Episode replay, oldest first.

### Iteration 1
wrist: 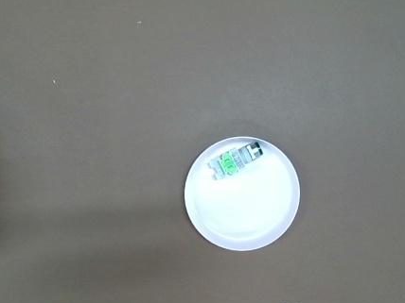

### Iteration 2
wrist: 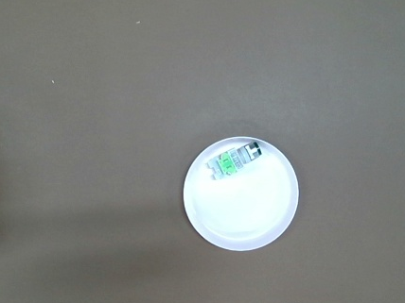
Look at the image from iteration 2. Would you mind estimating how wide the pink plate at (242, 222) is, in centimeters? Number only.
18.6
